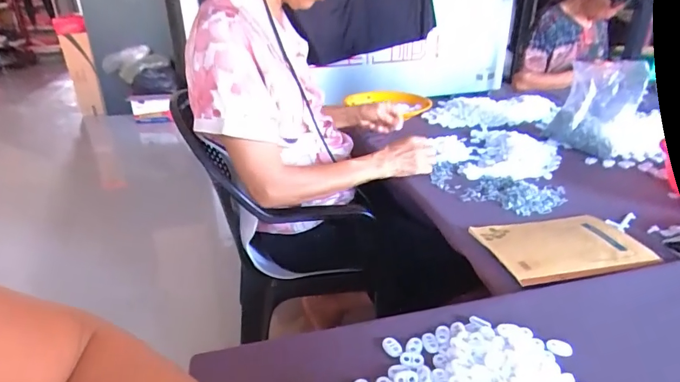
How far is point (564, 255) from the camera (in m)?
0.619
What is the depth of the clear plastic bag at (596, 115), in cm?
98.6
